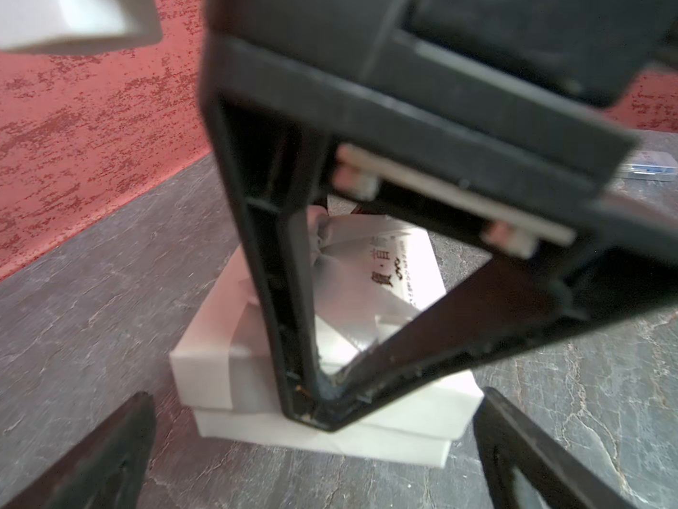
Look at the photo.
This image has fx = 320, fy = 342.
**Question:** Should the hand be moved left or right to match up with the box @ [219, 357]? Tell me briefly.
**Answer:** The box @ [219, 357] is positioned to the gripper's left.

